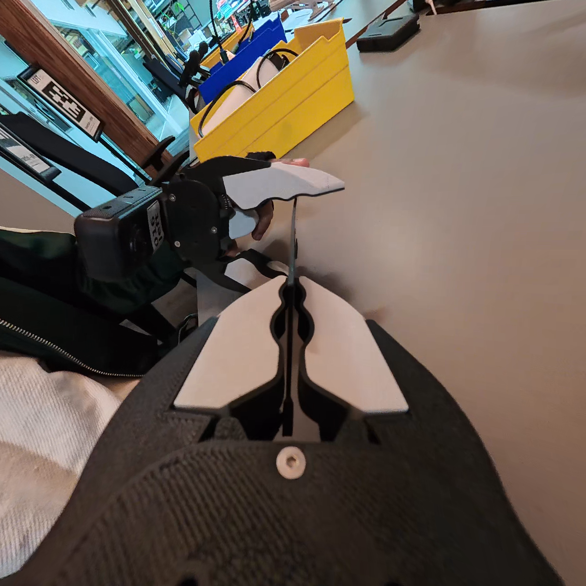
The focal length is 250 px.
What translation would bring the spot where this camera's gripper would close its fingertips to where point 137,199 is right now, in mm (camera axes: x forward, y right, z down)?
(31, -111, -60)

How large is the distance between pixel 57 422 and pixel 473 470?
332 mm

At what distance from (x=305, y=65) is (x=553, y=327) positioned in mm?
439

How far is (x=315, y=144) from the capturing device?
1.357 feet

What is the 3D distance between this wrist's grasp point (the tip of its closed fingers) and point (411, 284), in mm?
111

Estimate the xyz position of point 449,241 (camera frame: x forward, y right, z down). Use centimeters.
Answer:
(20.4, 13.0, -4.3)

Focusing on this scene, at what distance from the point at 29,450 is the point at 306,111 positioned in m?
0.546

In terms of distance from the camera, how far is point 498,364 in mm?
147

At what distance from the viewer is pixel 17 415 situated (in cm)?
22.1

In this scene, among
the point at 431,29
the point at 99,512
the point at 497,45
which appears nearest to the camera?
the point at 99,512

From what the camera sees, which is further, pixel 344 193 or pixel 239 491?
pixel 344 193

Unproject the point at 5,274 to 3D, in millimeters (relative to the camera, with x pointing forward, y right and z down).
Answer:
(301, -352, -23)

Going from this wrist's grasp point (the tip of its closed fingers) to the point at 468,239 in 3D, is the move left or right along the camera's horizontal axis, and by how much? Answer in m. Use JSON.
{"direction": "right", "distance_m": 0.141}

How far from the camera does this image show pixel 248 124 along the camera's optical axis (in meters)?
0.390

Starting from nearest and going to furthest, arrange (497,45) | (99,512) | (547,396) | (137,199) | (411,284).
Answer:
(99,512) → (547,396) → (137,199) → (411,284) → (497,45)

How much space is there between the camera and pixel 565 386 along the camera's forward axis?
129mm

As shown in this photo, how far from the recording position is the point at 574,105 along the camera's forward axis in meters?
0.213

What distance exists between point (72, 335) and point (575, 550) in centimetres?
43.4

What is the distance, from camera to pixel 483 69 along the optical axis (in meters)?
0.299

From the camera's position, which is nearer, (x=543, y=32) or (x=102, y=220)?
(x=102, y=220)

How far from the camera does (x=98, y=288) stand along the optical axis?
1.177 feet

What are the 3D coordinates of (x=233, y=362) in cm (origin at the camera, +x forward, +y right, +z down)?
(7.7, -1.9, 2.2)

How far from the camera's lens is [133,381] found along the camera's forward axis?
315mm

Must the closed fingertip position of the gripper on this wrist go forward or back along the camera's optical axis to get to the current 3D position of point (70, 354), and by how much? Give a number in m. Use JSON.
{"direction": "forward", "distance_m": 0.130}

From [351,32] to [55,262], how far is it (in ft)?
2.694

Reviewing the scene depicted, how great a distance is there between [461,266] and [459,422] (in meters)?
0.162

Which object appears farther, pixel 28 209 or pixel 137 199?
pixel 28 209
